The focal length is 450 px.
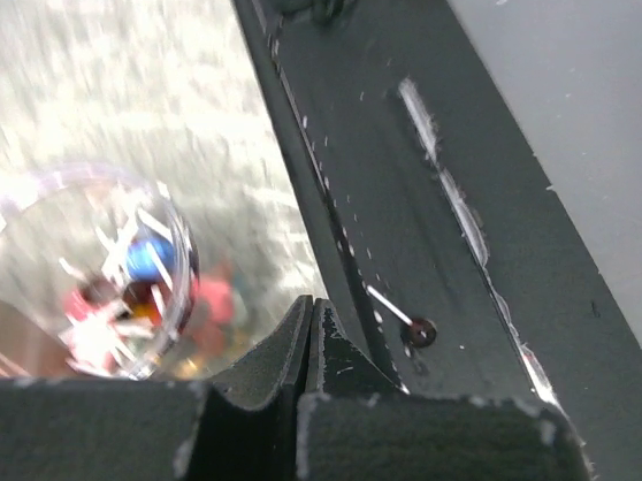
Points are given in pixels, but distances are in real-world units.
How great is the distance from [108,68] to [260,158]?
122mm

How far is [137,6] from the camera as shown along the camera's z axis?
12.13 inches

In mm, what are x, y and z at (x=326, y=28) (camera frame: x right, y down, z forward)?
(3, -134, 287)

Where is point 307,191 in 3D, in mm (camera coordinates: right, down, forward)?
(-7, -27, 255)

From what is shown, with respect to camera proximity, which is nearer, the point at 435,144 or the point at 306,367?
the point at 306,367

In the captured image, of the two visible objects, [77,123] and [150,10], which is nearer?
[77,123]

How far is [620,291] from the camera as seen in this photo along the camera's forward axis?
0.222 m

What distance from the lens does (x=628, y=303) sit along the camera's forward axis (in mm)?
220

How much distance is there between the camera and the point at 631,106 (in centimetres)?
25.3

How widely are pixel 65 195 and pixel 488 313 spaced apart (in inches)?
9.71

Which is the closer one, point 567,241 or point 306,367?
point 306,367

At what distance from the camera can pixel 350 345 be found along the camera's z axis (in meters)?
0.100

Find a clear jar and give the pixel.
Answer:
(77, 276)

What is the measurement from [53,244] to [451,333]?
22.4 cm

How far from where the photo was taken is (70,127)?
0.924ft

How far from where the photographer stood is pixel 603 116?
0.253 meters

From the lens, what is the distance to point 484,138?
0.254m

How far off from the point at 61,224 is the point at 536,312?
0.866 feet
